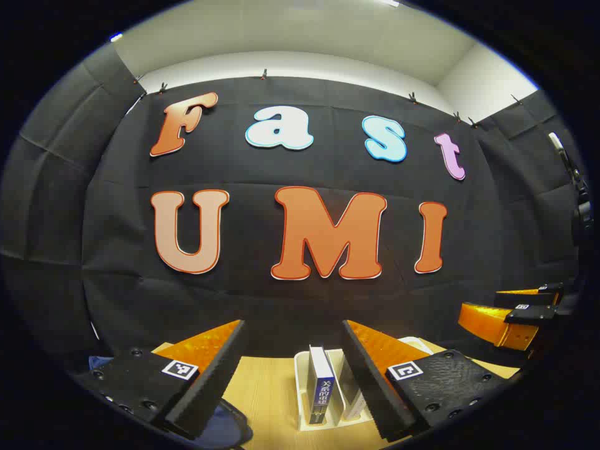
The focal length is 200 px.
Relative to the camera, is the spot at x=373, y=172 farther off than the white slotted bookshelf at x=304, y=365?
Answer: yes
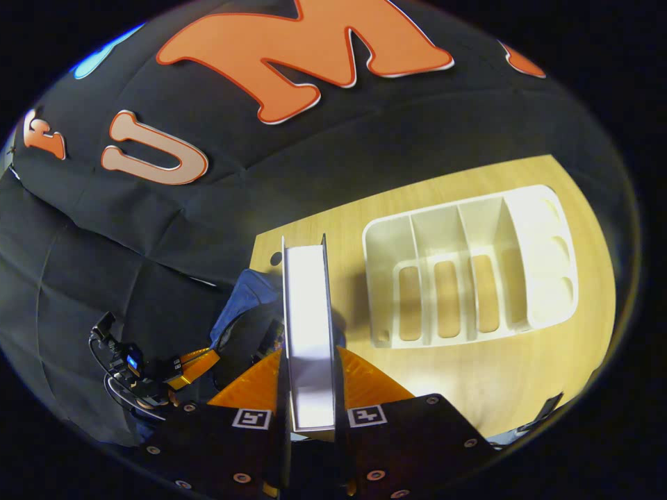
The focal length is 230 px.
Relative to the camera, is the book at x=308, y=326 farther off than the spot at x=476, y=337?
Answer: no
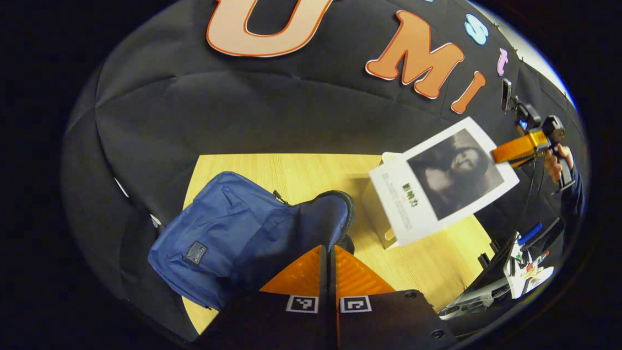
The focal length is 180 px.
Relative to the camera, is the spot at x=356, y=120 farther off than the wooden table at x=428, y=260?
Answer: yes
